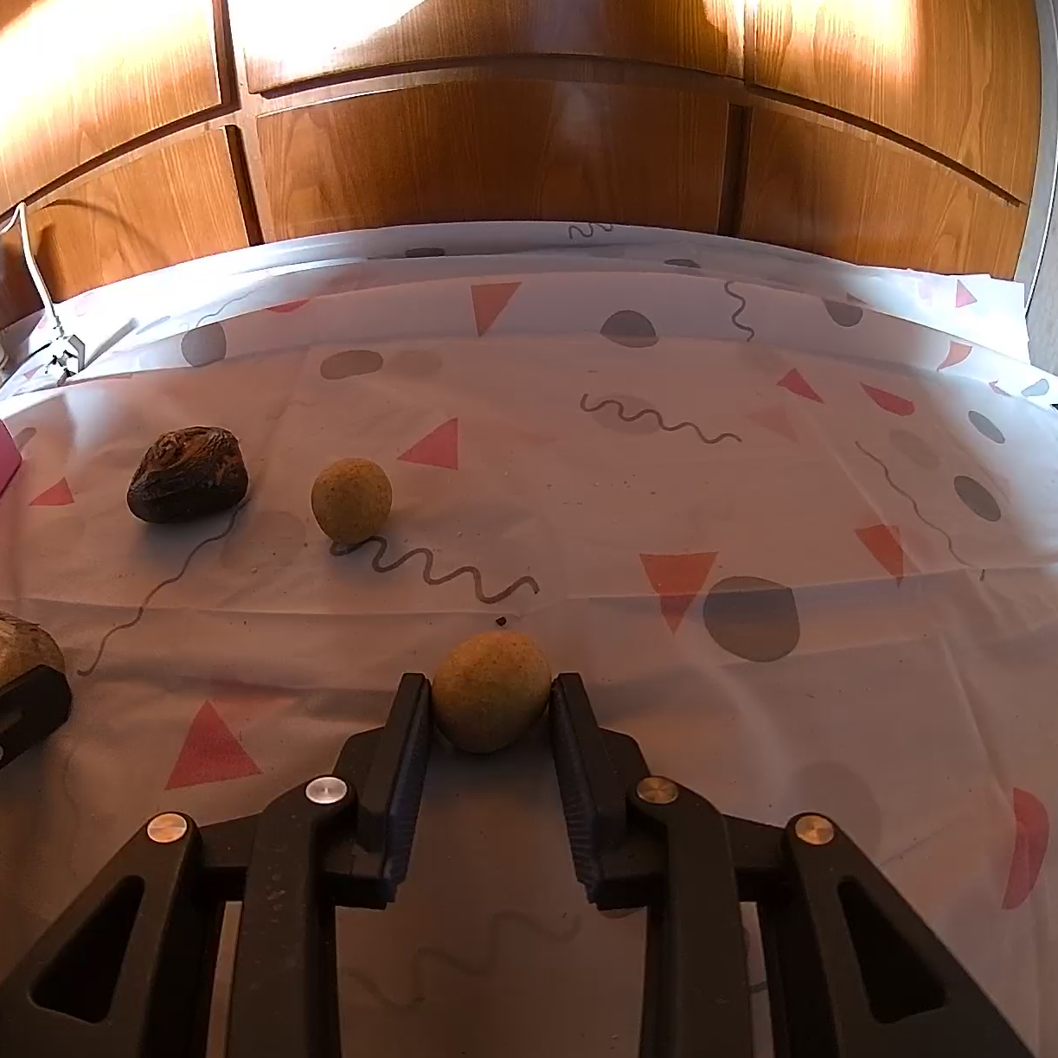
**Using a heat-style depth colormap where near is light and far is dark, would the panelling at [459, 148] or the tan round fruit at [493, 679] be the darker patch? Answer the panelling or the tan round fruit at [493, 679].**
the panelling

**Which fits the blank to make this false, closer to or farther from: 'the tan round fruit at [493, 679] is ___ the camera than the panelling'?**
farther from

